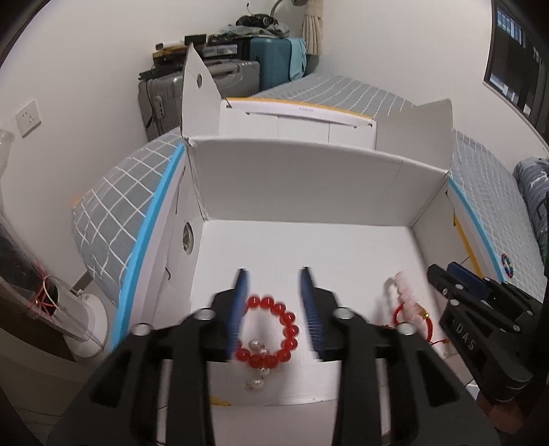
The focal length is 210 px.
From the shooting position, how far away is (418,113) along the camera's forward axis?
0.859 feet

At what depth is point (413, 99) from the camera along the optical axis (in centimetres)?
81.8

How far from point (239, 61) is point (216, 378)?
0.932 metres

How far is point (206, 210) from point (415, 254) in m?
0.307

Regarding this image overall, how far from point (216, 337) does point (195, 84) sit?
0.254 metres

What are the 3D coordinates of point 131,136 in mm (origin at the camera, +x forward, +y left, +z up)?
(643, 557, 350)

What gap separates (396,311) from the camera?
20.5 centimetres

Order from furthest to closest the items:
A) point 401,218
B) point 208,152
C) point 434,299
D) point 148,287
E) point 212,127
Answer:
point 212,127 → point 401,218 → point 434,299 → point 208,152 → point 148,287

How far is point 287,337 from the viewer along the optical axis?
7.45 inches

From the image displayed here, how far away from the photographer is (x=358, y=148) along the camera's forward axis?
0.196m

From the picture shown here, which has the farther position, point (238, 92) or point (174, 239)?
point (238, 92)

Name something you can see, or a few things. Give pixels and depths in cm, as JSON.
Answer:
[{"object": "box", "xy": [308, 178], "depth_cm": 22.5}]

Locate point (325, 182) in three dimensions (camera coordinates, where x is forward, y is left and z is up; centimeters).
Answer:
(22.9, -5.9, 4.9)

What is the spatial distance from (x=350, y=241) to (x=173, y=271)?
0.716 feet

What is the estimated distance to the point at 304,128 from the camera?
15.65 inches

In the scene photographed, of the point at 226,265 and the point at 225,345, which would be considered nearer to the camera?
the point at 225,345

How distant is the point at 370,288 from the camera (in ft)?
0.755

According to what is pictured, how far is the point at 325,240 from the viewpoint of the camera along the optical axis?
0.881 ft
